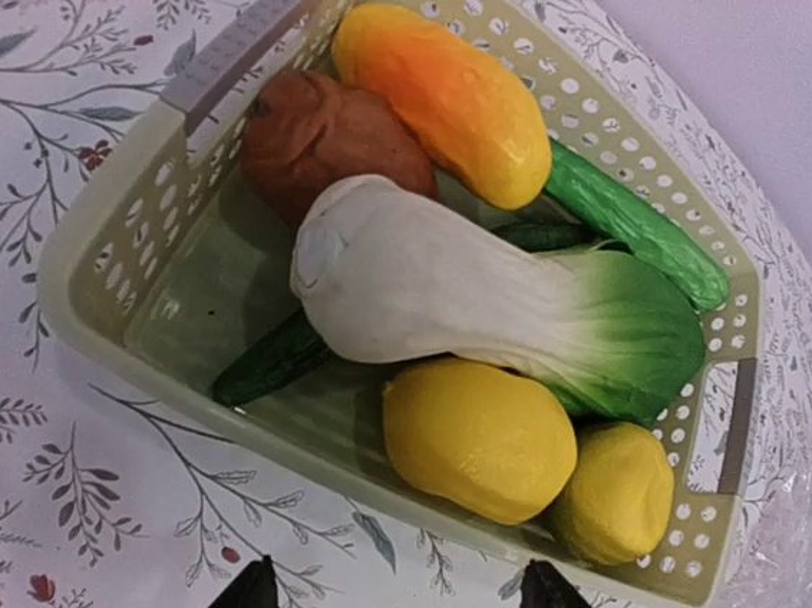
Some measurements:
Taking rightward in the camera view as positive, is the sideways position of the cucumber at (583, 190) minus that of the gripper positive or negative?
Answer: positive
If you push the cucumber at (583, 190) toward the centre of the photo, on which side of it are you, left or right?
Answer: right
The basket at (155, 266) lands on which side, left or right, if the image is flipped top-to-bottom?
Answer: left
